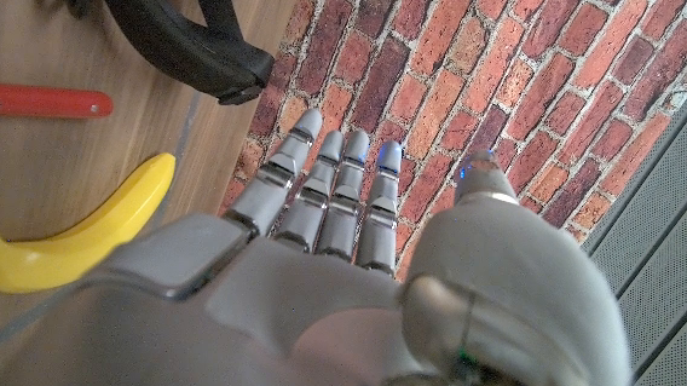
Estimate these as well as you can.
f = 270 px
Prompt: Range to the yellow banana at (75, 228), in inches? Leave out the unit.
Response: 9.6

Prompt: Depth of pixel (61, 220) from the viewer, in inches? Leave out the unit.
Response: 9.3

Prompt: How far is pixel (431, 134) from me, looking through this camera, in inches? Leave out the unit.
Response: 24.2

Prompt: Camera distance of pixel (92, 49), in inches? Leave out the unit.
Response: 7.6

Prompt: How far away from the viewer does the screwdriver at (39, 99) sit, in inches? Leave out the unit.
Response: 6.5

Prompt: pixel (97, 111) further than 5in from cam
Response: Yes

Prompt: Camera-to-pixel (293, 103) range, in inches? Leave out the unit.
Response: 23.7

